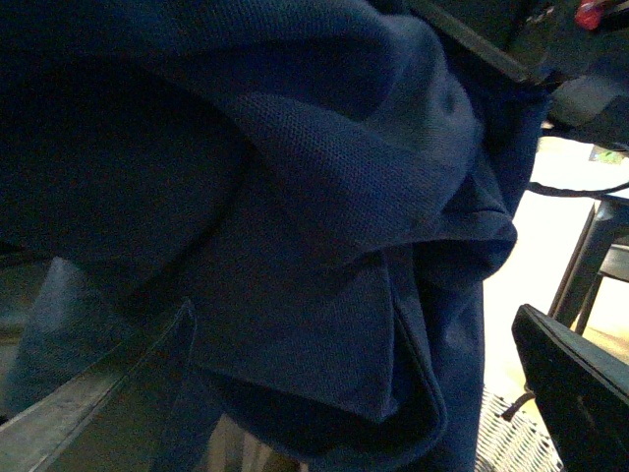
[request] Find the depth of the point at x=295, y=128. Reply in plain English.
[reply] 7.4 centimeters from the camera.
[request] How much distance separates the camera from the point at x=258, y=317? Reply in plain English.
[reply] About 10.8 centimeters from the camera.
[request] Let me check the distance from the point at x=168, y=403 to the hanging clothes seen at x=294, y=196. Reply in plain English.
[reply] Approximately 5.5 centimeters.
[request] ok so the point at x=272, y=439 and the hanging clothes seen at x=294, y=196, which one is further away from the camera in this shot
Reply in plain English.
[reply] The point at x=272, y=439, by depth.
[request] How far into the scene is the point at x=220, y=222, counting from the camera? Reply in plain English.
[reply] About 9.9 centimeters from the camera.
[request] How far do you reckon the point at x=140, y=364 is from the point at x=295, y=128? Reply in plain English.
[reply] Around 5.4 centimeters.
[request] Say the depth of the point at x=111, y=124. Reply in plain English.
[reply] 7.9 centimeters from the camera.
